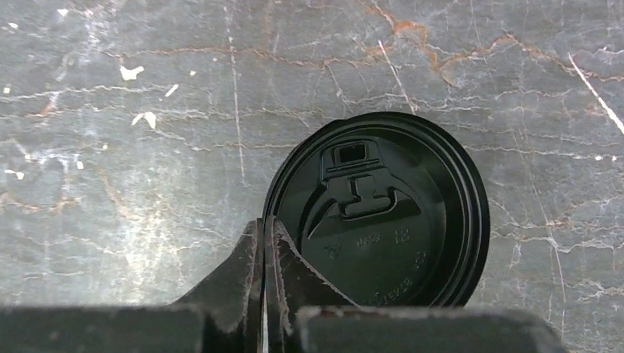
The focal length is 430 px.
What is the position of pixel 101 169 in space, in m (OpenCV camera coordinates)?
(-0.104, -0.003, 0.204)

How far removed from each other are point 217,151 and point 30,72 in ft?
0.34

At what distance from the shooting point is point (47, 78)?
203 millimetres

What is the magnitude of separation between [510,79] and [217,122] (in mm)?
141

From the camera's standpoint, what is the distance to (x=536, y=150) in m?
0.21

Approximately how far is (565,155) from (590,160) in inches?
0.46

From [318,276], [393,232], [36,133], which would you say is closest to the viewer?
[318,276]

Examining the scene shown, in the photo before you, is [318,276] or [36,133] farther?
[36,133]

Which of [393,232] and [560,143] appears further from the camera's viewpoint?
[560,143]

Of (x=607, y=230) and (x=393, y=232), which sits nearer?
(x=393, y=232)

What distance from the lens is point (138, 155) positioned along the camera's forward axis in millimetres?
205

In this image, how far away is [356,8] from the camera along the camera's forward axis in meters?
0.21

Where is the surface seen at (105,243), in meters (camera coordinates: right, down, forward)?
(-0.102, 0.033, 0.204)

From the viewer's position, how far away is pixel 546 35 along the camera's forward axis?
215 mm

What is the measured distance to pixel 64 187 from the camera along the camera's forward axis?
0.665 feet

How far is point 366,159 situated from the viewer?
0.538 ft

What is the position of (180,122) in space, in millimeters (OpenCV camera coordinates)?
(-64, -26, 206)

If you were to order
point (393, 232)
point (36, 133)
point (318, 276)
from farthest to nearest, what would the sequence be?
point (36, 133)
point (393, 232)
point (318, 276)

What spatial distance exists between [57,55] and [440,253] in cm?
20.0

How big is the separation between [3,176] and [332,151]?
0.545 ft

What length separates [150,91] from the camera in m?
0.20

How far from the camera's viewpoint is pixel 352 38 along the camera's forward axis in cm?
21.0

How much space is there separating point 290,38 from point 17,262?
0.17 m
